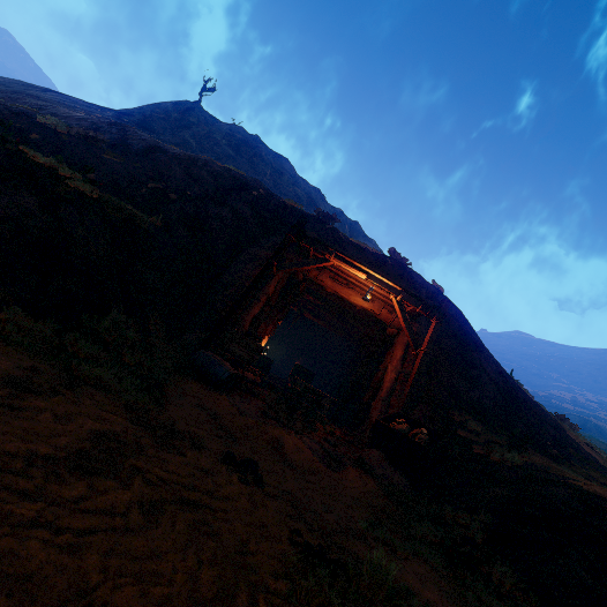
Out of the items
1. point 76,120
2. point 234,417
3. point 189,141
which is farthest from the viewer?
point 189,141

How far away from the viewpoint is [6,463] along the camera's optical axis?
7.68 ft

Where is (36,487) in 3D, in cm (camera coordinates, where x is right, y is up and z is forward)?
(-163, -113, 227)

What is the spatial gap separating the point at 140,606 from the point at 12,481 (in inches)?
43.1

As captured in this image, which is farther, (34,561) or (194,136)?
(194,136)

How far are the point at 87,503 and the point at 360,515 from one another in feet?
13.9

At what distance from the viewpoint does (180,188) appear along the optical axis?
14.6 meters

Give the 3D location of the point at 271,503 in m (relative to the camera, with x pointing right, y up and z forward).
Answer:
(-0.34, -2.21, 3.97)

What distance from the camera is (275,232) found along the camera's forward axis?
1436 cm

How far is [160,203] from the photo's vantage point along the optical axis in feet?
40.6

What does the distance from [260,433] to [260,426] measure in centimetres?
33

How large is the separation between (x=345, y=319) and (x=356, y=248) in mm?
3531

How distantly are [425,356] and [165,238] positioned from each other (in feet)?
26.5

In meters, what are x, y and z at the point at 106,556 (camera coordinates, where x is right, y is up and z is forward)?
(-1.09, -1.40, 2.02)

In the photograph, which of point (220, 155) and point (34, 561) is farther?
point (220, 155)

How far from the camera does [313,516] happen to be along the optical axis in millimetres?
4312

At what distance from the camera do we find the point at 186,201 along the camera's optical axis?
536 inches

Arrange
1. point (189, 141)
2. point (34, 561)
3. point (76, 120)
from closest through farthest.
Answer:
point (34, 561), point (76, 120), point (189, 141)

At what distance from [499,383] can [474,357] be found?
1235 mm

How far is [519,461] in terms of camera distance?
8042mm

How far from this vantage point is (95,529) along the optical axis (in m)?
2.19

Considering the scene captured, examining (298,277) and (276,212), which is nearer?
(298,277)

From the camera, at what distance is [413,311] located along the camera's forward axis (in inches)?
442
